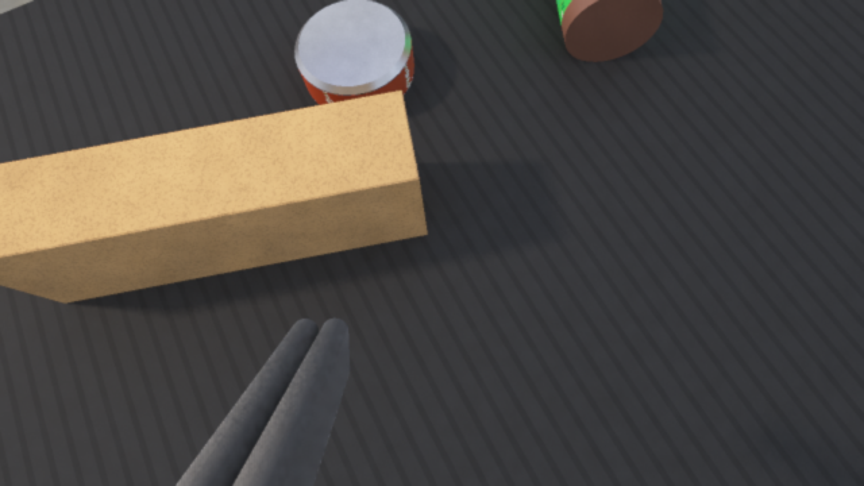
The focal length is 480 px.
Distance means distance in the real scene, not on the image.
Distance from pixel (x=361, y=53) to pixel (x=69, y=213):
8 in
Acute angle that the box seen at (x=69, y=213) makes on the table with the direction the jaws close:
9 degrees
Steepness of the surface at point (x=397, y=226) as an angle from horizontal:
90 degrees
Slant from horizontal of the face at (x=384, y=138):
0 degrees
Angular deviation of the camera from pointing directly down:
19 degrees
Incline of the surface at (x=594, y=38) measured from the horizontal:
90 degrees
